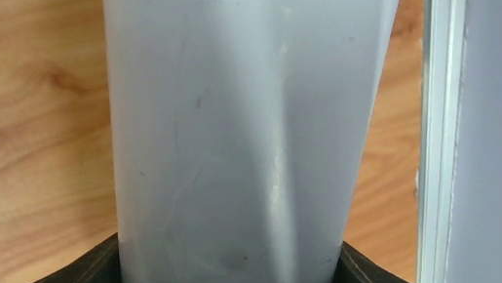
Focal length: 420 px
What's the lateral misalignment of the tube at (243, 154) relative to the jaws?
Right 10 mm.
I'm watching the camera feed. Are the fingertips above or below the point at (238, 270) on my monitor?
Above.
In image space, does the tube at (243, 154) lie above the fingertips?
Yes.
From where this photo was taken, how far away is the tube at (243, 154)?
88 mm.
